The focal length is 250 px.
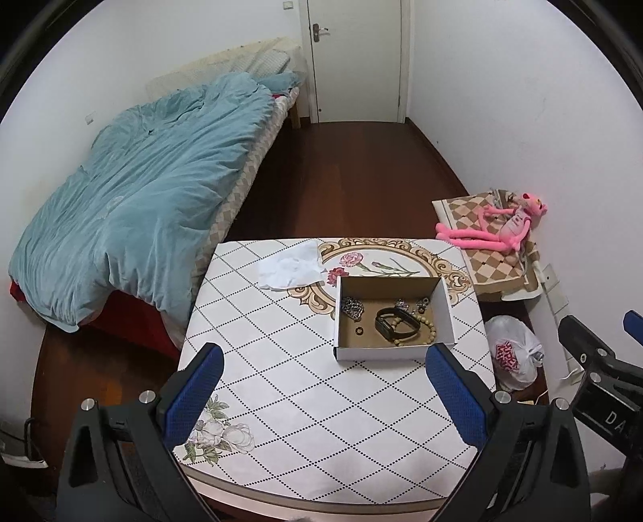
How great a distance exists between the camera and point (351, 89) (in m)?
1.805

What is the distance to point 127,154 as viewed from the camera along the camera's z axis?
37.95 inches

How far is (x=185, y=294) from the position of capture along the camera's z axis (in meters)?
0.441

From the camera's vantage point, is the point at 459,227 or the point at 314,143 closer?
the point at 459,227

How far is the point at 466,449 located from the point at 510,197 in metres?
0.974

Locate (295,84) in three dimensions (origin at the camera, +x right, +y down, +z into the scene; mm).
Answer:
(-217, -1454, 1491)

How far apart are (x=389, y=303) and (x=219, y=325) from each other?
0.321 meters

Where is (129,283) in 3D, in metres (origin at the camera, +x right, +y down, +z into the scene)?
(-0.384, 0.022, 0.378)

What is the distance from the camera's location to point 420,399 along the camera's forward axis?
333 millimetres

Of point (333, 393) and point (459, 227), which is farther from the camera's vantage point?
point (459, 227)

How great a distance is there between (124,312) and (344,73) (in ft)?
7.662

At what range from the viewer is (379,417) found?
0.323 meters

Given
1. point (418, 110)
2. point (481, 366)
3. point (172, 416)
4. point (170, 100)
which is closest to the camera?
point (172, 416)

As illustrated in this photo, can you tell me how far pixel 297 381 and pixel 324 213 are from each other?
1017mm

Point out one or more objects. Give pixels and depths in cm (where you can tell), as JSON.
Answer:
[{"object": "black band", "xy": [392, 327]}, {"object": "cardboard box", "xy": [392, 353], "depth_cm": 34.2}]

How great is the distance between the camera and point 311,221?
48.35 inches

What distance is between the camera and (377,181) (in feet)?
4.678

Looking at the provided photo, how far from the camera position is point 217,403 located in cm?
34.3
